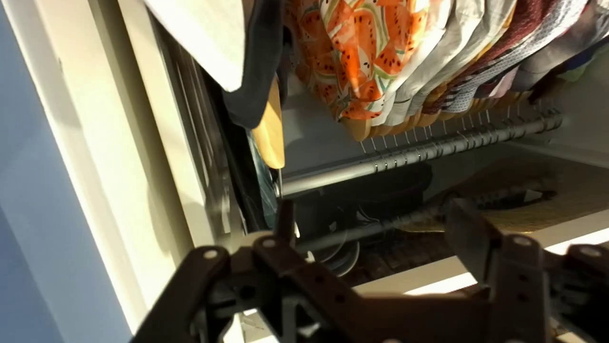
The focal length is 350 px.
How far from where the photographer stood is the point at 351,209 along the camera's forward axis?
0.70 meters

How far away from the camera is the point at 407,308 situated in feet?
0.29

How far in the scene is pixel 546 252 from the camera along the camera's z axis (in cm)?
12.1

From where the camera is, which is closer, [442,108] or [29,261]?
[29,261]

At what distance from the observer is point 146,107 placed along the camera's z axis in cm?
29.7

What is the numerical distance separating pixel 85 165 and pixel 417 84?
1.481 ft

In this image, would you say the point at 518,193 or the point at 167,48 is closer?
the point at 167,48

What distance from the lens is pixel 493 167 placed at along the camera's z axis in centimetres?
78.5

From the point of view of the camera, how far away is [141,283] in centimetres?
20.5

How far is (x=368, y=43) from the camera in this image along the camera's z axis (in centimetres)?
50.4

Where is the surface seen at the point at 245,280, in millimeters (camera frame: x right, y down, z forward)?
(-20, 35, 115)

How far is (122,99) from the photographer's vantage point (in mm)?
250

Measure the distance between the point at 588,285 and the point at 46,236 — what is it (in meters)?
0.20

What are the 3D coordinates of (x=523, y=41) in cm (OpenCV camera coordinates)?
(27.8, -16.8, 44.7)

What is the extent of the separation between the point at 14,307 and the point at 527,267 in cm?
17.5

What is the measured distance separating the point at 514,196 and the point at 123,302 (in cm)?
72.9

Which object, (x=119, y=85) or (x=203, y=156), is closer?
(x=119, y=85)

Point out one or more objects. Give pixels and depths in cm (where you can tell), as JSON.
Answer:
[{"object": "wooden hanger", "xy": [270, 136]}, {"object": "watermelon shirt", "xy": [364, 52], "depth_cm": 51.4}, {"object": "rail", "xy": [328, 177], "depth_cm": 63.9}]
